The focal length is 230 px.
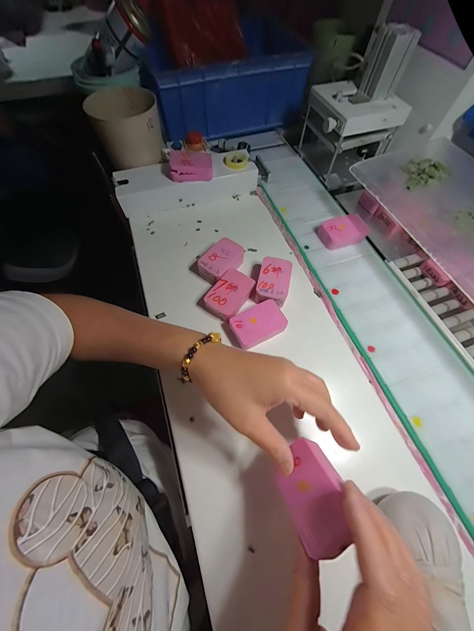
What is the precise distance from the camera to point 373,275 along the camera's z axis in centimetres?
37.2

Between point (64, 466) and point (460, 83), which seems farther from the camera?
point (460, 83)

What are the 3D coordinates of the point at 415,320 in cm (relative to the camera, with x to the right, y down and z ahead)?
(25.6, 0.7, 33.7)

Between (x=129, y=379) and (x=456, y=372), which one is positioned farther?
(x=129, y=379)

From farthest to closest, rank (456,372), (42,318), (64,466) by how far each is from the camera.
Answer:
(456,372), (42,318), (64,466)

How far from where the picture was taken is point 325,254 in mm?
392

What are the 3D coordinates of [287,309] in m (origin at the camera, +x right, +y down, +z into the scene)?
(0.076, -0.009, 0.353)

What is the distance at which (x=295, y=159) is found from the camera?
1.632 ft

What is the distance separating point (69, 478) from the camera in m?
0.179

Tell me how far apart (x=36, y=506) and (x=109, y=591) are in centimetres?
7.6

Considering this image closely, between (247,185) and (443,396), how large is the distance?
45.2cm

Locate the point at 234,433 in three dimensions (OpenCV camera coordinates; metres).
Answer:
(-0.003, 0.138, 0.274)

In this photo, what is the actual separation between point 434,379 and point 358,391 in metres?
0.094

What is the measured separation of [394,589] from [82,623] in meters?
0.182

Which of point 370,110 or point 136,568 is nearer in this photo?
point 136,568

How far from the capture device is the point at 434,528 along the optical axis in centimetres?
20.3

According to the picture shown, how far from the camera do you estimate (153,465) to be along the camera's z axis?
0.323 meters

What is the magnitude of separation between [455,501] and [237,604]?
0.793 feet

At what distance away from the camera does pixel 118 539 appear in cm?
18.2

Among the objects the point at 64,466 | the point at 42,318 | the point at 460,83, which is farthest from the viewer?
the point at 460,83

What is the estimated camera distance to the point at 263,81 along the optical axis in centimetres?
49.1

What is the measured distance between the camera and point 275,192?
457mm

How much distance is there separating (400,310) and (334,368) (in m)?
0.133
